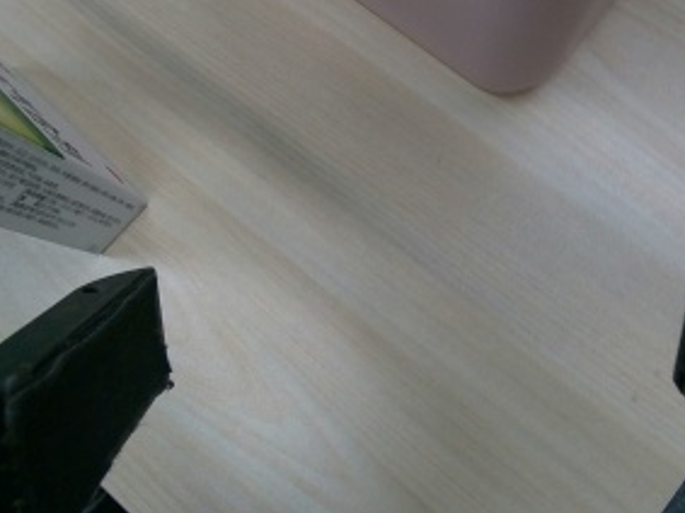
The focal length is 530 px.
1. What's farther from the viewpoint: the spot at (410, 277) or the spot at (1, 39)?
The spot at (1, 39).
2. Compute the depth of the spot at (482, 218) in camera coordinates. I need it in mm.
Approx. 192 millimeters.
3. At what distance from the camera does the spot at (543, 98) appear (mm)?
Approx. 195 millimeters.
4. Please compute the straight-line distance between the spot at (410, 277) and the spot at (398, 318). I need it in mm.
Approx. 16 millimeters.
5. Checking: how far is the spot at (298, 148) from my camera right now (mm)?
Approx. 206 millimeters.
6. Camera-to-spot at (475, 110) range (mm)?
Approx. 198 millimeters.
7. Estimate the distance from the camera to the spot at (398, 318). I need it in mm.
Approx. 191 millimeters.
8. The spot at (482, 218) is how far from the spot at (1, 39) (mm)?
Approx. 219 millimeters.
